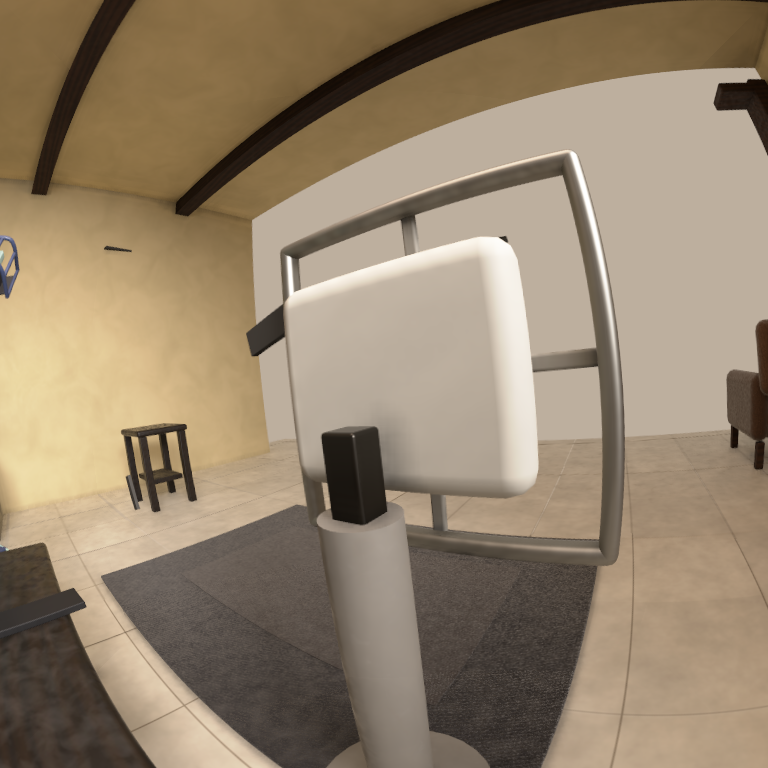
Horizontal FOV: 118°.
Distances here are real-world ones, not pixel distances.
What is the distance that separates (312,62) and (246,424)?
393.3 cm

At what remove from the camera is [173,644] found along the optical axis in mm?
895

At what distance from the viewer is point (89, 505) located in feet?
7.96

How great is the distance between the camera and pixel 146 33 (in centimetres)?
126.1

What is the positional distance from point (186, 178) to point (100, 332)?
1849 mm

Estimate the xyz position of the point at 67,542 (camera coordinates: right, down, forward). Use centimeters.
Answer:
(-203.4, 101.9, 163.8)

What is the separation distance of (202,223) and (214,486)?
3134mm

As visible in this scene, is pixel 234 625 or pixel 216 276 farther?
pixel 216 276

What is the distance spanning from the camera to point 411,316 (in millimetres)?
418

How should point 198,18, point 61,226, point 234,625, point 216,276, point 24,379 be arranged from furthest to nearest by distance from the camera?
point 216,276, point 61,226, point 24,379, point 198,18, point 234,625

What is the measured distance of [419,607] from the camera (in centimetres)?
113.1

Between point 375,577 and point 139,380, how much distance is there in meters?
3.88

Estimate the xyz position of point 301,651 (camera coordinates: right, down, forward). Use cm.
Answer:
(-25.3, 82.1, 92.5)

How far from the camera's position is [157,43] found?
1.39 meters

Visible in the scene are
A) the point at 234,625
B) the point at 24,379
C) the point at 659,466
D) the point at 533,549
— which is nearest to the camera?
the point at 533,549

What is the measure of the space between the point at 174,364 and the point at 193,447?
947mm

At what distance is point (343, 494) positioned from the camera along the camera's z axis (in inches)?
15.15

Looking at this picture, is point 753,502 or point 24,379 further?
point 24,379

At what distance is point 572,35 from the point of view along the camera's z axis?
1.62 meters

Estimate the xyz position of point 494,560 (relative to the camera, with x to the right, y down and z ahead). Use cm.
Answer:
(46.0, 73.5, 139.3)

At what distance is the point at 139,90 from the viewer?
175.5 cm

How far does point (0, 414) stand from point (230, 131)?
3282 mm

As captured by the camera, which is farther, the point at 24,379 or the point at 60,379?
the point at 60,379
